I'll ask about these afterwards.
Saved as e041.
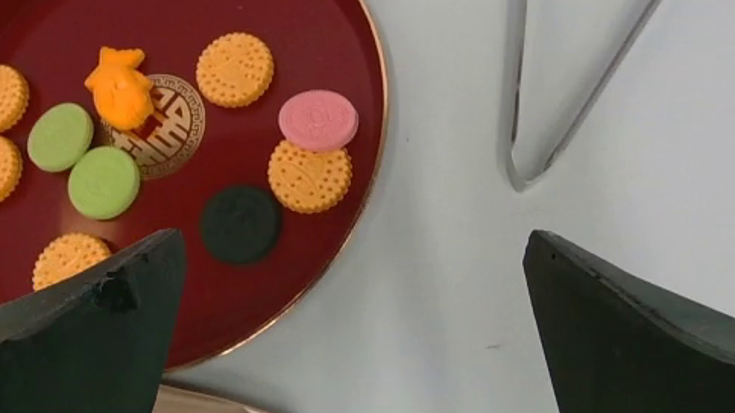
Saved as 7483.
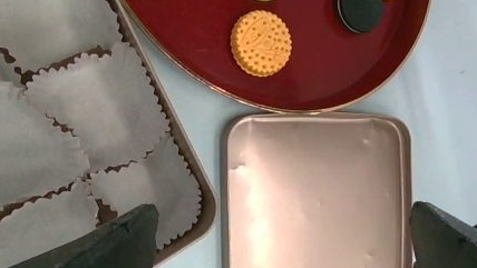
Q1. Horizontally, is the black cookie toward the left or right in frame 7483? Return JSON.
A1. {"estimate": "right"}

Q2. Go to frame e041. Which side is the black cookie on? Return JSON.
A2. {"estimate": "left"}

